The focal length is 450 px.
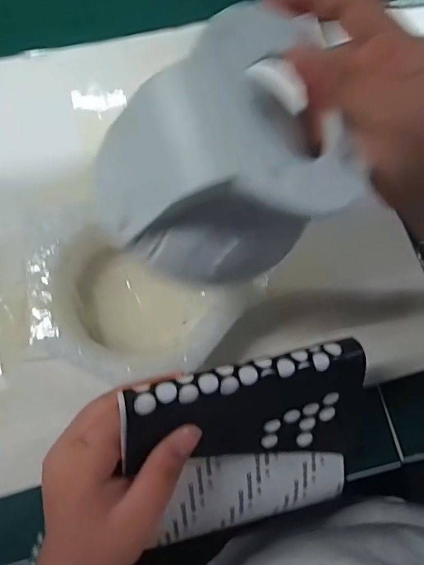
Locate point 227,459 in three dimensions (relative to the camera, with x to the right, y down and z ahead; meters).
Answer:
(0.010, 0.109, 0.276)

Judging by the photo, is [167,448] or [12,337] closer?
[167,448]

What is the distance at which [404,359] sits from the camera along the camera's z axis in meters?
0.34

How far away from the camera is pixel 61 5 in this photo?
2.955 feet

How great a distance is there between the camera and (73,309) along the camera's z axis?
0.30 metres

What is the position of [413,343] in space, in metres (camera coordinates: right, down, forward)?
(0.152, 0.046, 0.338)

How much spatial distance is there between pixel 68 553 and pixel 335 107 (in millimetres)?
254

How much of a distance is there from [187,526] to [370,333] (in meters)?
0.19

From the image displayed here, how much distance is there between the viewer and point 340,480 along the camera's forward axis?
29.9 centimetres

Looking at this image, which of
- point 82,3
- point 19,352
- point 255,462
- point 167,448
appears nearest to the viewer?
point 167,448

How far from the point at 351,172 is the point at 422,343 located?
195 mm

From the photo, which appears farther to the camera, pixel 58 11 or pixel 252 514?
pixel 58 11

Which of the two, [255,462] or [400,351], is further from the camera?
[400,351]

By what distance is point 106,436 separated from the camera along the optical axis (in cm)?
22.7

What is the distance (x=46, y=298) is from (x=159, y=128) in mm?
154

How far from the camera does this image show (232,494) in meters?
0.28

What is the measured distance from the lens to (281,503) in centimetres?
29.8

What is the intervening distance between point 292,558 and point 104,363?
19.5 cm

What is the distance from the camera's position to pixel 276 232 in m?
0.22

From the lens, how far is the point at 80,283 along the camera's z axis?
316 mm

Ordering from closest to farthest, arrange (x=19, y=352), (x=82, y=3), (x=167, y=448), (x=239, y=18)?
(x=239, y=18), (x=167, y=448), (x=19, y=352), (x=82, y=3)

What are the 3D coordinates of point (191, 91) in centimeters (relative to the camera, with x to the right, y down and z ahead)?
(-0.8, -7.6, 17.8)

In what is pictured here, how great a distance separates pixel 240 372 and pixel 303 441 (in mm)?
75
